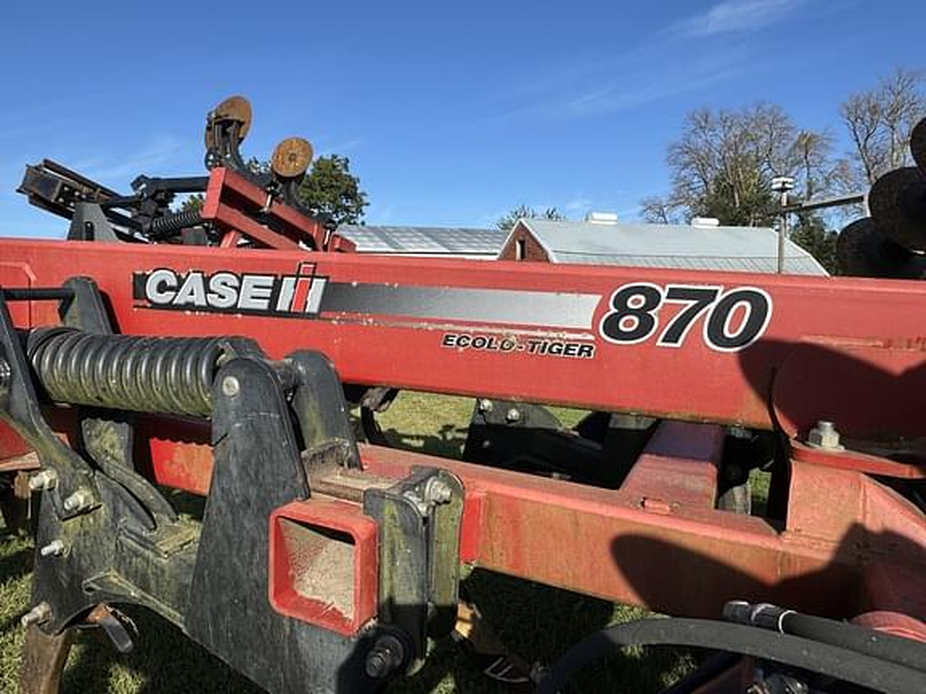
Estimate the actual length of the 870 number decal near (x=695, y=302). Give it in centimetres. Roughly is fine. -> About 21 cm.
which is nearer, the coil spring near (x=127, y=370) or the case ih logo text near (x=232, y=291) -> I'd say the coil spring.
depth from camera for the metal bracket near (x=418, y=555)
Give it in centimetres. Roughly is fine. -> It's about 111 cm away.
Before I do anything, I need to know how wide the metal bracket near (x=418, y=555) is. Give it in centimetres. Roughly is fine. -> Somewhere near 9 cm.
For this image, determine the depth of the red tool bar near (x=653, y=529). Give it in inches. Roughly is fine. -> 48 in or so.
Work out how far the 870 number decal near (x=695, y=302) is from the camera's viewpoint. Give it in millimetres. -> 1279 mm.
